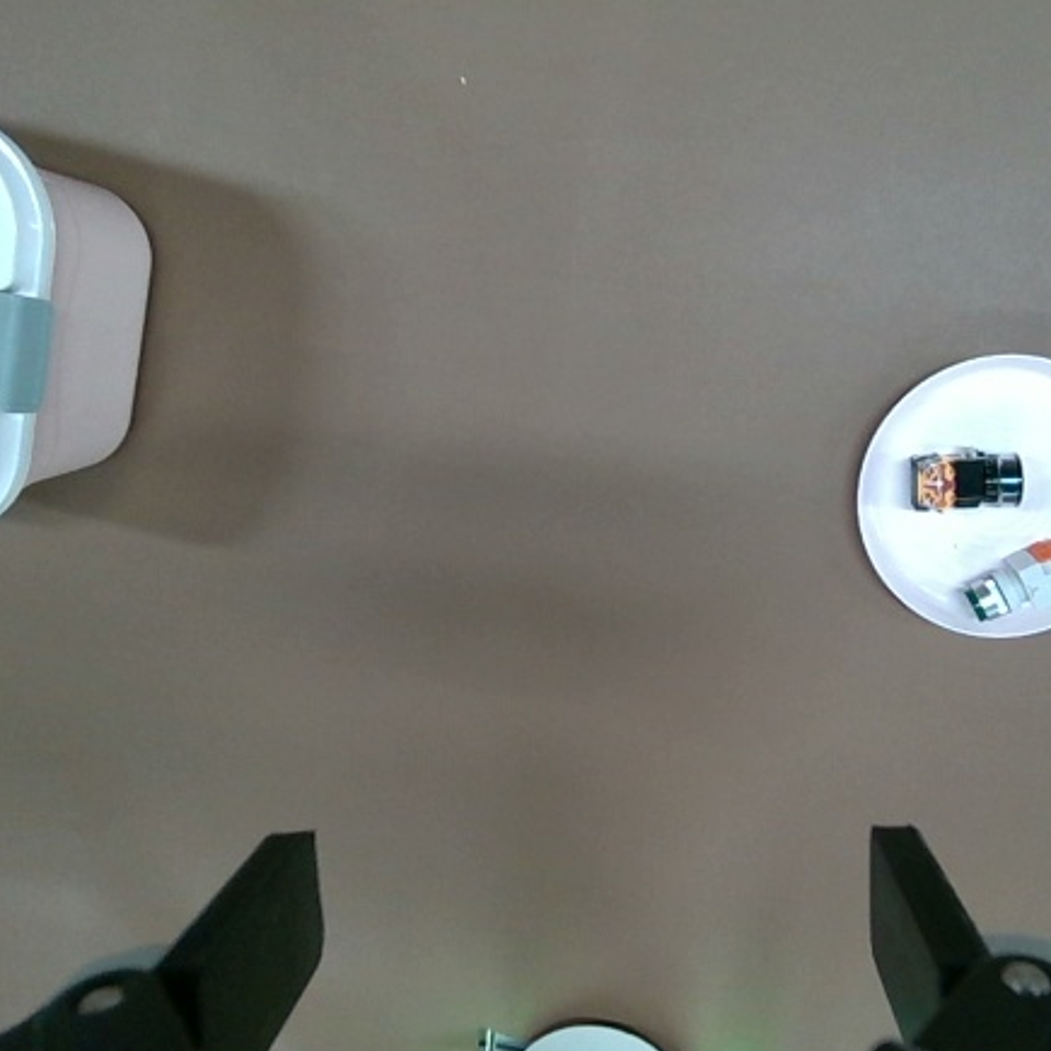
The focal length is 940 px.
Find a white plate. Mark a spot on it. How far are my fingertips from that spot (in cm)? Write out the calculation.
Where the fingertips would meet: pixel (593, 846), depth ~ 16.4 cm
White plate: pixel (1013, 404), depth ~ 60.1 cm
Forward = object depth - fingertip depth = 60.1 - 16.4 = 43.7 cm
Right of the fingertips ~ 24.1 cm
Down from the fingertips ~ -12.5 cm
Straight-line distance = sqrt(forward**2 + right**2 + down**2) = sqrt(43.7**2 + 24.1**2 + (-12.5)**2) = 51.4 cm
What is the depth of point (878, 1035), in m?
0.697
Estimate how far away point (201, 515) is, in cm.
68.0
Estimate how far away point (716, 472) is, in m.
0.636
